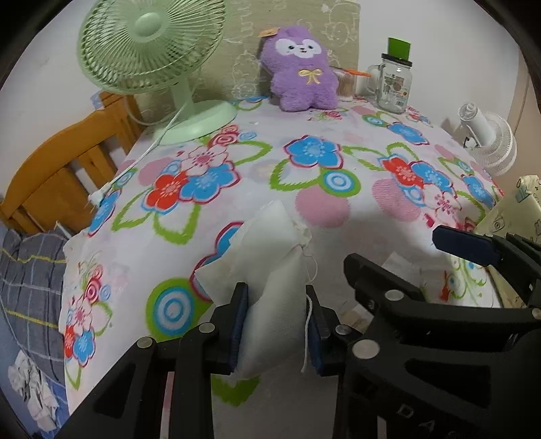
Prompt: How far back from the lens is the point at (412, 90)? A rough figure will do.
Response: 42 centimeters

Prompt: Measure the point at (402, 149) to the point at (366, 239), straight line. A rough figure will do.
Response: 20 centimeters

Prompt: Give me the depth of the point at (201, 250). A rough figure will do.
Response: 17 centimeters

